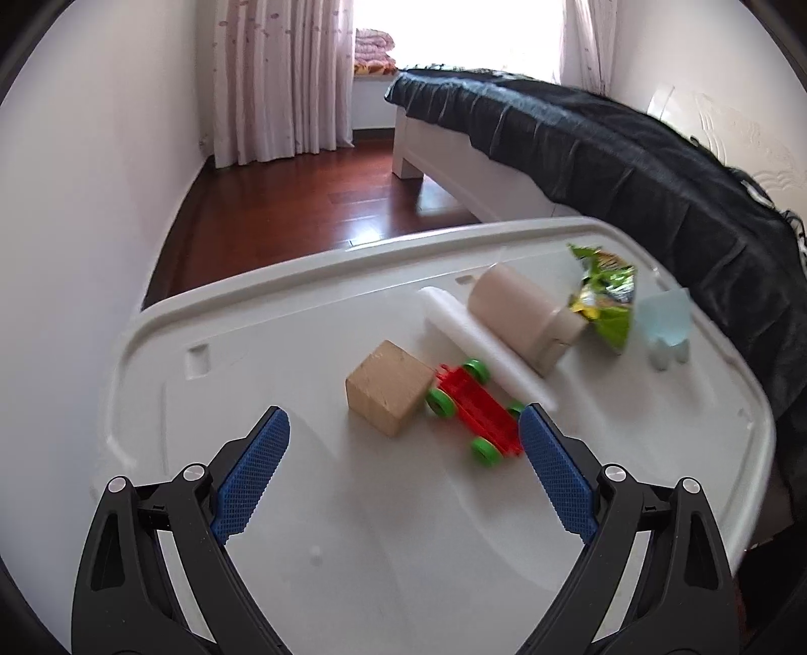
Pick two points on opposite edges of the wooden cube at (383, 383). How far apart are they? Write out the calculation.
True span: about 3.7 cm
Endpoints: (359, 365), (417, 408)
Span in pixels = sqrt((417 - 359)^2 + (408 - 365)^2) = 72 px
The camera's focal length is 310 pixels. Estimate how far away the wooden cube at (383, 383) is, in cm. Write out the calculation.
Distance = focal length * true span / span in pixels = 310 * 3.7 / 72 = 15.9 cm
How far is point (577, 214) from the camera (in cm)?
51.7
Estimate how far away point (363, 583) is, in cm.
11.3
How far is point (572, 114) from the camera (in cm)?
44.8
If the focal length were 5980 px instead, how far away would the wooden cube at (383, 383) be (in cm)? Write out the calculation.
Distance = focal length * true span / span in pixels = 5980 * 3.7 / 72 = 307.3 cm
